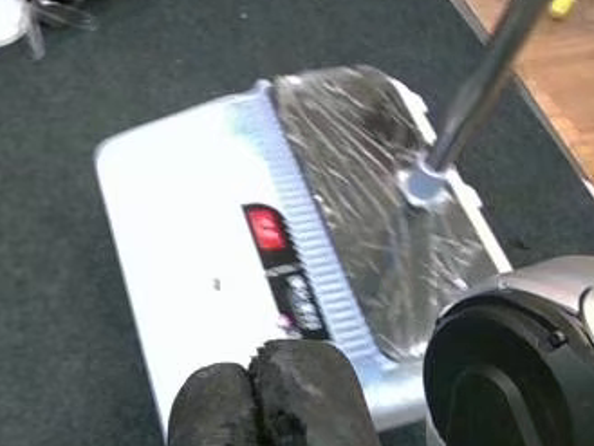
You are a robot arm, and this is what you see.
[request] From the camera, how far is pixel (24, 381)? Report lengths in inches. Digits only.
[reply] 18.8
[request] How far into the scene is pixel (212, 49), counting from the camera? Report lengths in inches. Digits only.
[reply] 29.0
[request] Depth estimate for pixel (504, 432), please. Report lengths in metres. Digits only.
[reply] 0.289
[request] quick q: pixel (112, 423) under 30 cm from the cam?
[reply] no
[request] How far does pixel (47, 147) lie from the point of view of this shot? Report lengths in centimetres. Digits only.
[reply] 60.5
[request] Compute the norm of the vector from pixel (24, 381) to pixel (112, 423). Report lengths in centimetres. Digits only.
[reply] 6.7
